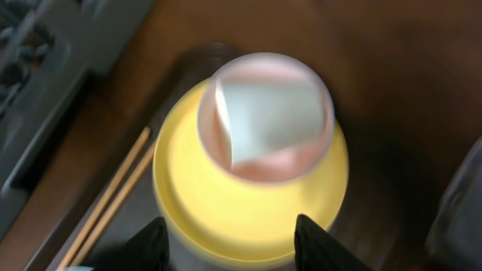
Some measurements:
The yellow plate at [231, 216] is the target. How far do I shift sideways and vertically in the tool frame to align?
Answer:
It's 0.4 cm right and 10.2 cm down.
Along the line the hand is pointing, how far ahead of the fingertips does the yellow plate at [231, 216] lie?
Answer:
Something like 13.4 cm.
